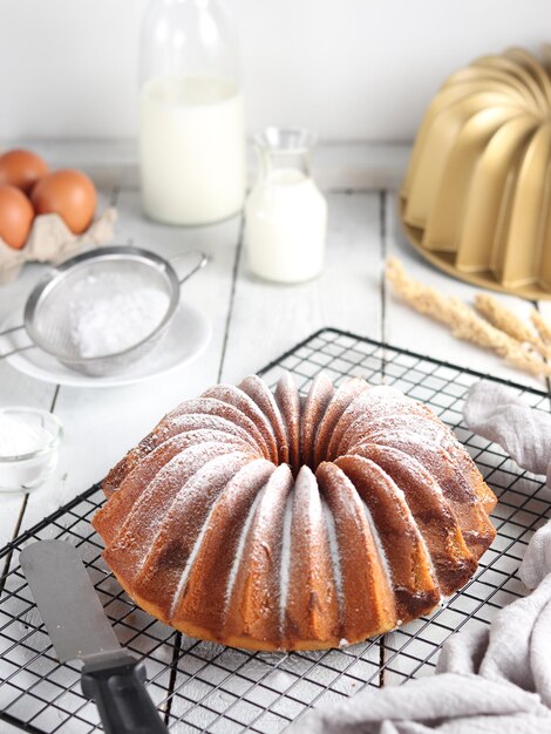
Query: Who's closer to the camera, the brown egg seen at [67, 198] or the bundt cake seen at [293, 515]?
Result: the bundt cake
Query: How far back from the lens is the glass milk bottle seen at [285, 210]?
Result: roughly 1.34 metres
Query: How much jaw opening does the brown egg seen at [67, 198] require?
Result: roughly 0.04 metres
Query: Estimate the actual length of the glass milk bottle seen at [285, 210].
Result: roughly 0.12 metres
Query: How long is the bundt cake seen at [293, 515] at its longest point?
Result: roughly 0.22 metres
